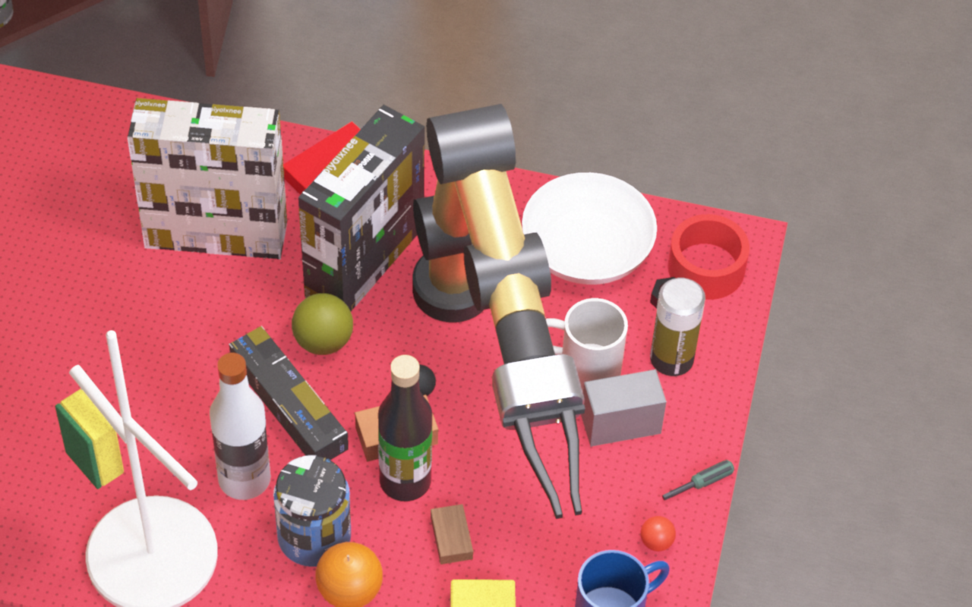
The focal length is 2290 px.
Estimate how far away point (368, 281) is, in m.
2.758
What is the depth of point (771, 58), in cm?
383.6
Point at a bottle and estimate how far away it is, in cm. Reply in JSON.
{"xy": [239, 432], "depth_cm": 248.6}
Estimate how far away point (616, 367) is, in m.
2.671
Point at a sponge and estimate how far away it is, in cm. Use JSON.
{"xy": [89, 439], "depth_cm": 236.6}
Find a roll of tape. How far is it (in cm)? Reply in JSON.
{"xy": [715, 236], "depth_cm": 281.5}
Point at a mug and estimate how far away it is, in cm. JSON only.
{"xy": [593, 338], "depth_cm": 272.4}
